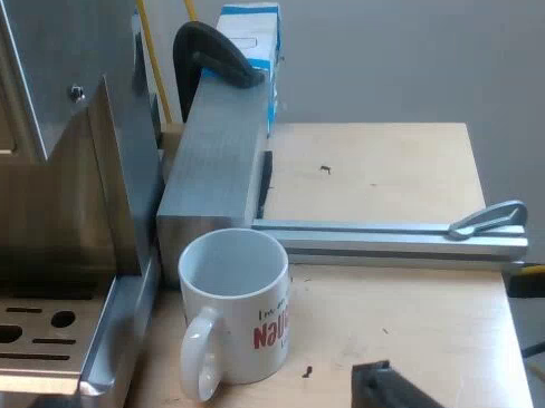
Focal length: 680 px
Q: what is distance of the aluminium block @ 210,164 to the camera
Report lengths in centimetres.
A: 63.6 cm
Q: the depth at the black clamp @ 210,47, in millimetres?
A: 772 mm
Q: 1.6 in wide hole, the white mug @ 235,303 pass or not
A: No
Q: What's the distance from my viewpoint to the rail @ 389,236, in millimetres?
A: 612 mm
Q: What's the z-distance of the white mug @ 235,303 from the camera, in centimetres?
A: 47.7 cm
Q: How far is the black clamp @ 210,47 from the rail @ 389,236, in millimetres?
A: 317 mm
